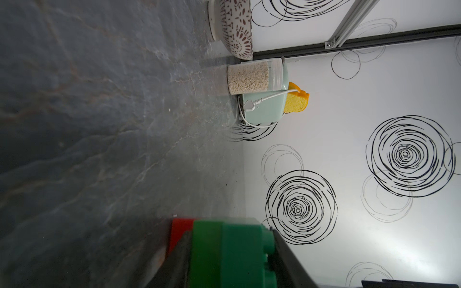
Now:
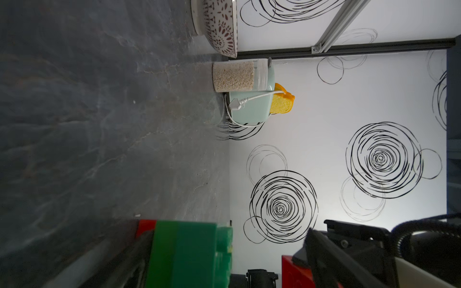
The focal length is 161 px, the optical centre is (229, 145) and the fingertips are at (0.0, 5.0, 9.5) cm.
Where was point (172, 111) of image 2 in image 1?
[197, 116]
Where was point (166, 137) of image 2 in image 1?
[194, 141]
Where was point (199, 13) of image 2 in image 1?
[216, 20]
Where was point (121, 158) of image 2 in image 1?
[161, 162]
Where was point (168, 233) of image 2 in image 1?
[211, 233]
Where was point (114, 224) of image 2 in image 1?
[158, 223]
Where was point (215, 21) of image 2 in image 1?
[232, 27]
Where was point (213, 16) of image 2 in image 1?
[231, 22]
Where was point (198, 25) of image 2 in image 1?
[215, 31]
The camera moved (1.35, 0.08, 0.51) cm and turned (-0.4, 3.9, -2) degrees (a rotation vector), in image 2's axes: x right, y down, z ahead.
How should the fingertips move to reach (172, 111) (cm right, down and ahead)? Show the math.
Match in image 1: (197, 116)
Lens distortion: small
Corrected for the turn = (197, 116) rotated by (0.4, -3.9, 2) degrees = (186, 113)
Disparity in x = 186 - 172 = 14 px
Pixels from centre = 186 - 229 = -43 px
Depth = (focal length × move right - pixels from centre × move ahead) / disparity = (161 × 1.35 - (-43) × 0.51) / 14 = (217.35 - (-21.93)) / 14 = 239.28 / 14 = 17.1 cm
Right of the camera ≈ -6.0 cm
Down from the camera ≈ -3.4 cm
Offset = (right, down, depth) - fingertips = (-6.0, -3.4, 17.1) - (0.0, 5.0, 9.5) = (-6.0, -8.4, 7.6) cm
Between the fingers? no
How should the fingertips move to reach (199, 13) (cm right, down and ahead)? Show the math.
Match in image 1: (216, 20)
Lens distortion: small
Corrected for the turn = (216, 20) rotated by (0.4, -3.9, 2) degrees = (209, 17)
Disparity in x = 209 - 199 = 10 px
Pixels from centre = 209 - 229 = -20 px
Depth = (focal length × move right - pixels from centre × move ahead) / disparity = (161 × 1.35 - (-20) × 0.51) / 10 = (217.35 - (-10.2)) / 10 = 227.55 / 10 = 22.8 cm
Right of the camera ≈ -4.2 cm
Down from the camera ≈ -17.5 cm
Offset = (right, down, depth) - fingertips = (-4.2, -17.5, 22.8) - (0.0, 5.0, 9.5) = (-4.2, -22.5, 13.3) cm
Between the fingers? no
